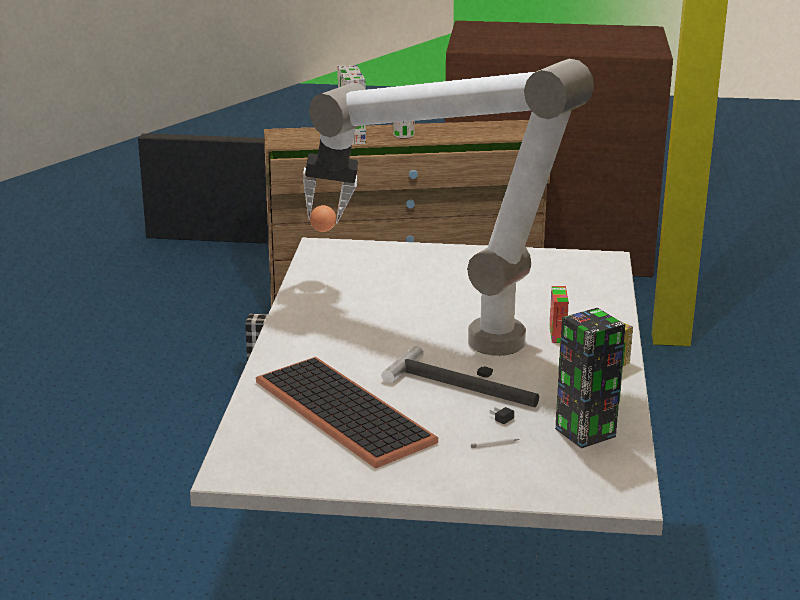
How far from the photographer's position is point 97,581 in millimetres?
3153

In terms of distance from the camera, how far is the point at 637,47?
4.511m

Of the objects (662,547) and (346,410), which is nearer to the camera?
(346,410)

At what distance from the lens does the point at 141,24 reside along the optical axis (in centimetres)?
595.1

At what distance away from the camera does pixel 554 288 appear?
256.4 cm

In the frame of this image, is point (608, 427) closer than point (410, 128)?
Yes

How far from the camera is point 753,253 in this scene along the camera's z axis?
16.153 feet

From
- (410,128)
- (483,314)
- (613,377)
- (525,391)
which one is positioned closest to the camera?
(613,377)

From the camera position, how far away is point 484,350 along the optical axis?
8.198ft

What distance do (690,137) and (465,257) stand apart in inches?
52.00

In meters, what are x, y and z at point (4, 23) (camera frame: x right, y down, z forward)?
(-1.584, -1.108, 5.381)

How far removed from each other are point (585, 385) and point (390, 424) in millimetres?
332

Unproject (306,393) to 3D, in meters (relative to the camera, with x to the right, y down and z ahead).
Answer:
(-0.162, 0.162, 2.334)

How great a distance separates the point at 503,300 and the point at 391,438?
0.410 metres

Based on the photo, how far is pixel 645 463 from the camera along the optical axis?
216.6 cm

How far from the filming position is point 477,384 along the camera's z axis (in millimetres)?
2360

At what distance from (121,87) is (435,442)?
4.133 meters
